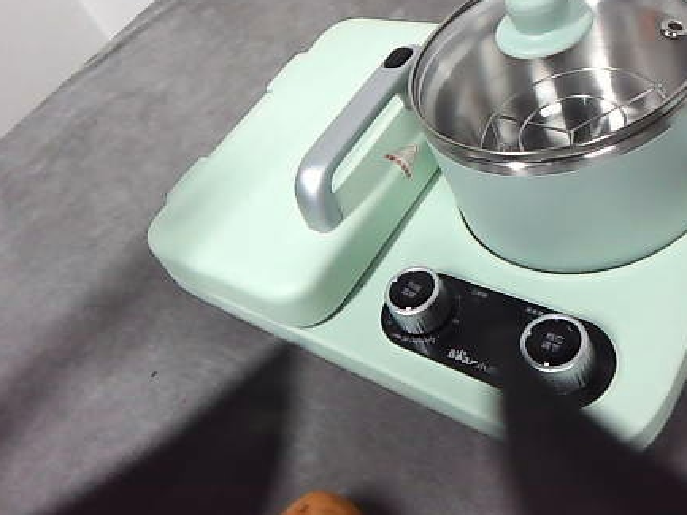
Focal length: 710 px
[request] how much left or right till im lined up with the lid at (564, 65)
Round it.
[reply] 3 inches to the right
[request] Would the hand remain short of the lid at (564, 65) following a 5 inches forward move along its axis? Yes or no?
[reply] Yes
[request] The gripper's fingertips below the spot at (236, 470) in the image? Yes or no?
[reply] No
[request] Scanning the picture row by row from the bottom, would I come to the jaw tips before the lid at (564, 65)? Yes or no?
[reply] Yes
